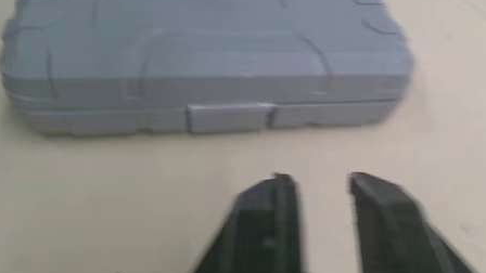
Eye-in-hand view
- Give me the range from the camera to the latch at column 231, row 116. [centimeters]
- Looks like 18.8 cm.
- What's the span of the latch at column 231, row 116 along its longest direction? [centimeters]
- Estimated 3.6 cm.
